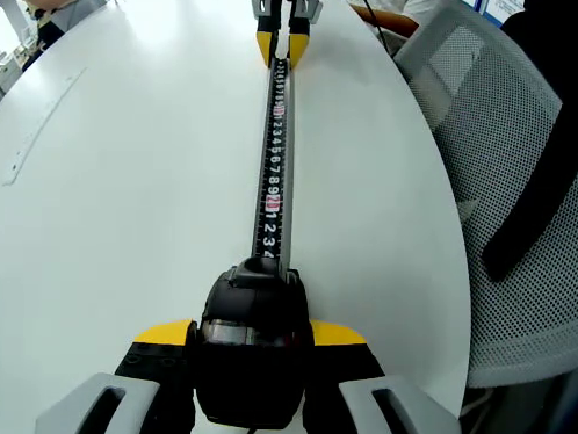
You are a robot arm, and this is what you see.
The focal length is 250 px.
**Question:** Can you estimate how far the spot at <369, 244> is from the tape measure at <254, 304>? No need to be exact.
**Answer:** My estimate is 132 mm.

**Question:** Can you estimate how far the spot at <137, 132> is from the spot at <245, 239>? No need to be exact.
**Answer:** My estimate is 184 mm.

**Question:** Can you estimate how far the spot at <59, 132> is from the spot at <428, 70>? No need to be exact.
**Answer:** My estimate is 560 mm.

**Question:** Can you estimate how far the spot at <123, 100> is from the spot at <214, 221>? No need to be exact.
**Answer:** My estimate is 244 mm.

